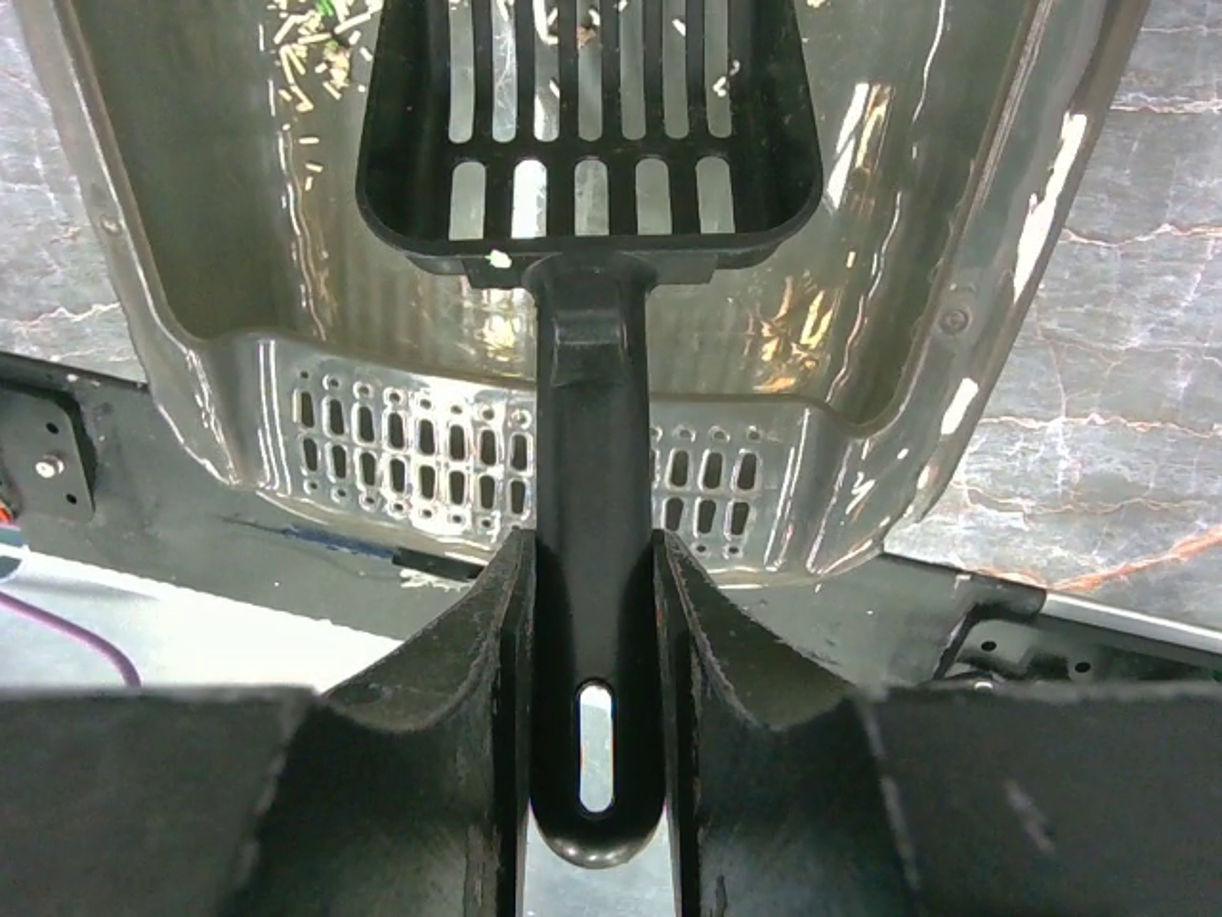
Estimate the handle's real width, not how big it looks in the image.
about 2.0 centimetres

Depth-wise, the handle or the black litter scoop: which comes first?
the handle

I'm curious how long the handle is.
about 10.5 centimetres

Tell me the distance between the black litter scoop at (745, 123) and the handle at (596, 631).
about 12.1 centimetres

